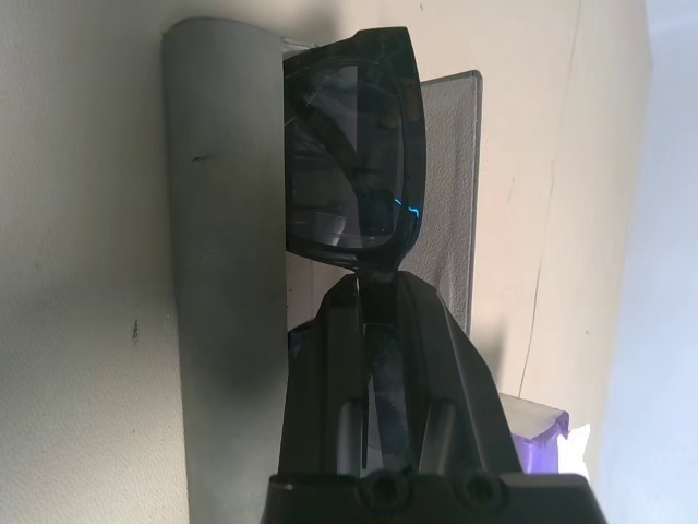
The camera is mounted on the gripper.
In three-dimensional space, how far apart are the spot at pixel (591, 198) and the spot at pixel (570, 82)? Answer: Looks like 14cm.
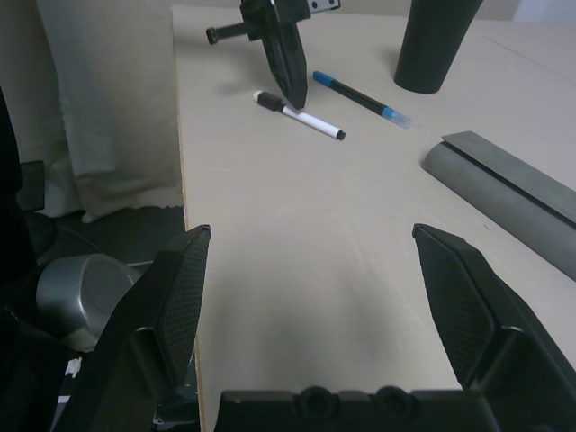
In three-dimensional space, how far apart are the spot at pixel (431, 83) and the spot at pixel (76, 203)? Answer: Looks like 125cm.
